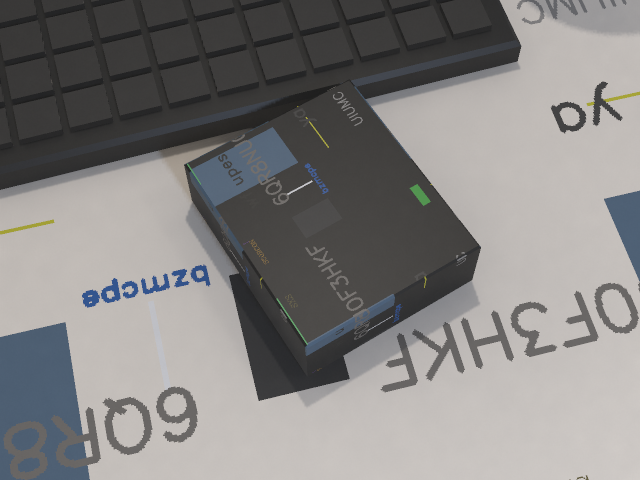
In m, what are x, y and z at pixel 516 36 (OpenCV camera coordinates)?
(0.078, -0.081, 0.427)

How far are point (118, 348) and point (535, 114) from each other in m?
0.184

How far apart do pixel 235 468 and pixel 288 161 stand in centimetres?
10.8

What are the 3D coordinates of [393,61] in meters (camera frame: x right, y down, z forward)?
(0.029, -0.070, 0.419)

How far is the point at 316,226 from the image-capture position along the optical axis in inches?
14.57

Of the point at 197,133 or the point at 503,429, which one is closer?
the point at 503,429

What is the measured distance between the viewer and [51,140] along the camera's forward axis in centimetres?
40.3

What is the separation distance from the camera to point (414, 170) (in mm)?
380

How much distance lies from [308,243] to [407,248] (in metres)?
0.034

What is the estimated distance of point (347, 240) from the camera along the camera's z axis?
0.367 meters

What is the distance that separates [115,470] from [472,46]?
20.9 centimetres

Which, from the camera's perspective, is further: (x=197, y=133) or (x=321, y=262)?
(x=197, y=133)

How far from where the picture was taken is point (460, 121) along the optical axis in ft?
1.387

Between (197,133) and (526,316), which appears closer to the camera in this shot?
(526,316)

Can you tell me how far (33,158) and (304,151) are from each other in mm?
102

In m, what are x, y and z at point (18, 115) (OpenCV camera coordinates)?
(-0.113, -0.047, 0.405)

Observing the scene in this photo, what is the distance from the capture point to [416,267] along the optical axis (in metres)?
0.362

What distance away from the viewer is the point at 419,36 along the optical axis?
42.1 cm

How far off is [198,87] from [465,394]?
0.500 ft

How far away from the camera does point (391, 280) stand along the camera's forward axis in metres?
0.360

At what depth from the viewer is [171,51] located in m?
0.418
